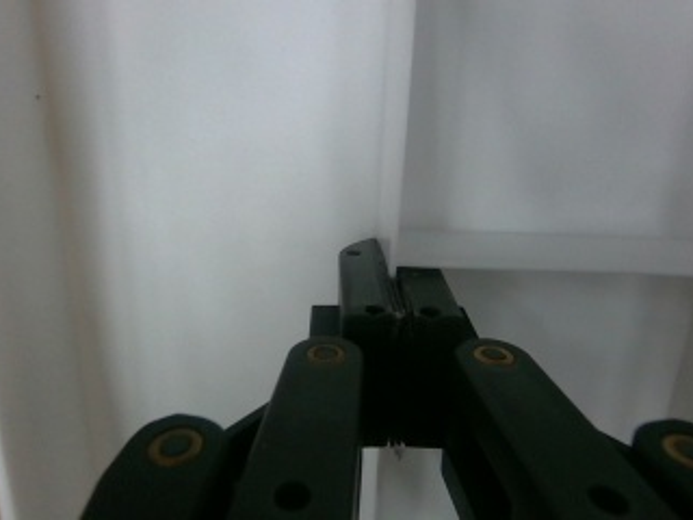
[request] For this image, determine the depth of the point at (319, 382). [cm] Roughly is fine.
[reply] about 7 cm
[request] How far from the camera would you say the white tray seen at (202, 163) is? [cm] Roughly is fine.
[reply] about 14 cm
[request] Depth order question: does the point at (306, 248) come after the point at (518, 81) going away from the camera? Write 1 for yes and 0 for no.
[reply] 1
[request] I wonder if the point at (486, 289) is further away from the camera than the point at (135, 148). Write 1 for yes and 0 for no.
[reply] 1
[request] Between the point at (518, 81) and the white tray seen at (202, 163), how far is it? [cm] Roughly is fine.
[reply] about 9 cm
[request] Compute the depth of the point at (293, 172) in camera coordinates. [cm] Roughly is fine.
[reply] about 14 cm
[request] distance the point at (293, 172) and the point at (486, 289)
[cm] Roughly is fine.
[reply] about 8 cm
